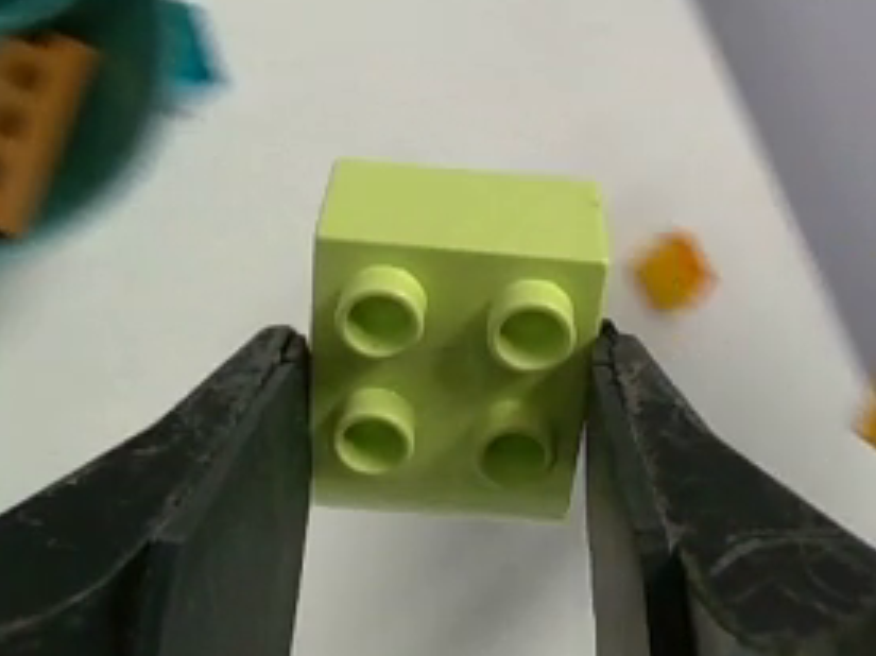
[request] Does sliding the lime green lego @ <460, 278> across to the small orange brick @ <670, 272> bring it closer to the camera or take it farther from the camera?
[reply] Farther.
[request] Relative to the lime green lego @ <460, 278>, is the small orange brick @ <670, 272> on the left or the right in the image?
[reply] Right.
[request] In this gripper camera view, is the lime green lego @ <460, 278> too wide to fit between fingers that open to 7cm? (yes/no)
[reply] No.
